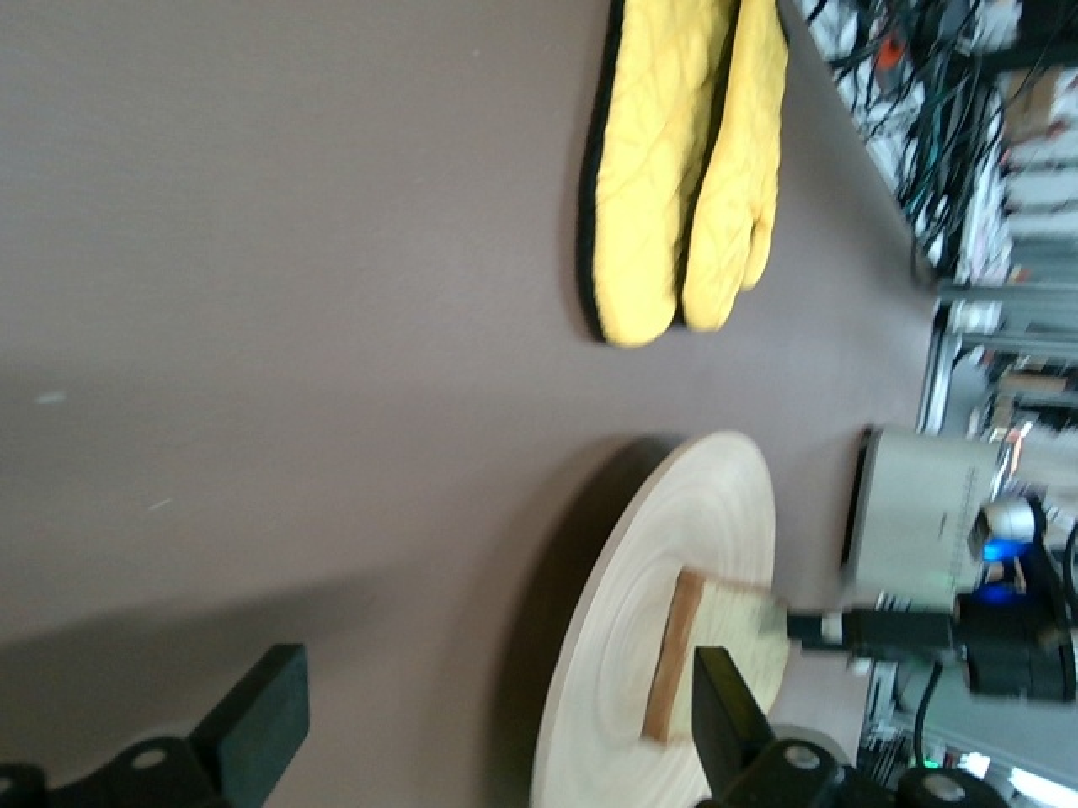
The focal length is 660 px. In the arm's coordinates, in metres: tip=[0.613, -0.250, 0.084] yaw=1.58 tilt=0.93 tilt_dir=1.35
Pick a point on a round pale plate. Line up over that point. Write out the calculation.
Round pale plate: pixel (701, 514)
Where the gripper would land: (296, 556)
Error right in the picture ≈ 0.267 m
Error up in the picture ≈ -0.077 m, ignoring height (the point only appears above the landing spot because of the viewpoint)
Picture right, in the arm's axes = (cos(yaw), sin(yaw)) = (cos(1.58), sin(1.58)) = (-0.009, 1.000)
Picture up, in the arm's axes = (-sin(yaw), cos(yaw)) = (-1.000, -0.009)
Move = error right × picture right + error up × picture up = 0.267 × (-0.009, 1.000) + (-0.077) × (-1.000, -0.009) = (0.075, 0.268) m
Target = tip + move = (0.613, -0.250) + (0.075, 0.268) = (0.688, 0.018) m
Length of the move = √(0.075² + 0.268²) = 0.278 m
Already lined up (within 0.02 m)? 0.278 ≥ 0.02, so no
